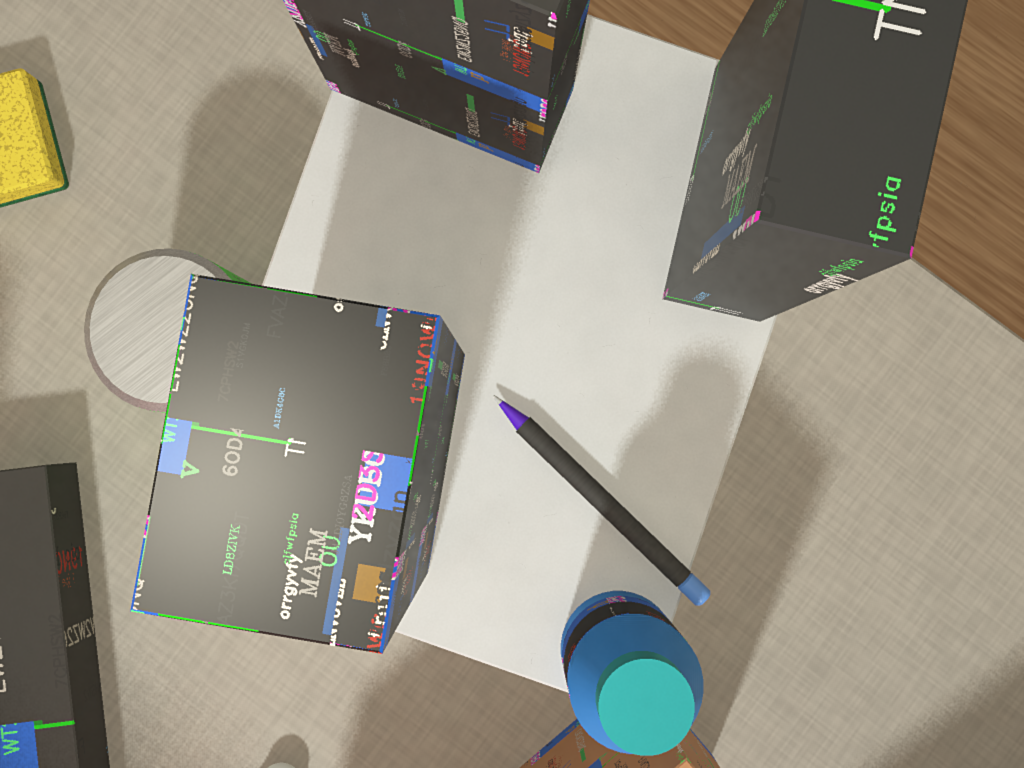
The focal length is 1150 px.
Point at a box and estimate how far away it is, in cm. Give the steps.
Position in the image: (298, 464)
Edges: (272, 634), (329, 297)
Size in the image = √((329 − 272)² + (634 − 297)²) = 342 px
Actual size ≈ 8.7 cm
Distance from the camera = focal length × actual size ÷ size in the image = 1150 × 8.7 ÷ 342 = 29.3 cm
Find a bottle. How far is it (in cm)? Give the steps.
Position in the image: (630, 674)
Edges: (577, 717), (679, 632)
Size in the image = √((679 − 577)² + (717 − 632)²) = 133 px
Actual size ≈ 4.4 cm
Distance from the camera = focal length × actual size ÷ size in the image = 1150 × 4.4 ÷ 133 = 38.0 cm
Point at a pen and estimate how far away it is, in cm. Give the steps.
Position in the image: (606, 505)
Edges: (493, 395), (705, 600)
Size in the image = √((705 − 493)² + (600 − 395)²) = 295 px
Actual size ≈ 11.4 cm
Distance from the camera = focal length × actual size ÷ size in the image = 1150 × 11.4 ÷ 295 = 44.4 cm
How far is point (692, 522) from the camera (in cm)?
45.4
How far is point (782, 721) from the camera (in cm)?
61.7
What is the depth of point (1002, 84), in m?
1.384
